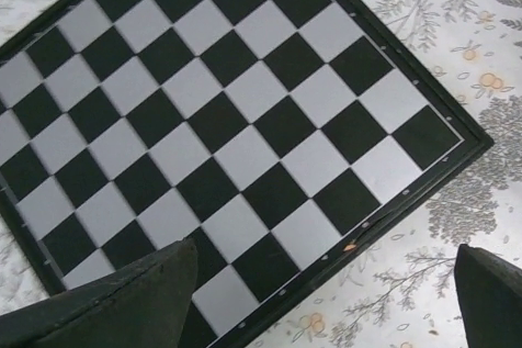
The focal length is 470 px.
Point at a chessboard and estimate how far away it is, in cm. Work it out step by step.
Location: (208, 108)
Edge pixels: (34, 269), (362, 3)
Apparent size = sqrt((362 - 34)**2 + (269 - 3)**2) = 422 px
Physical size ~ 31.3 cm
Distance from the camera = focal length * physical size / apparent size = 470 * 31.3 / 422 = 34.9 cm
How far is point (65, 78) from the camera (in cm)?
37.1
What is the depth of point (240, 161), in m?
0.340
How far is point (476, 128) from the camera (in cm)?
32.3
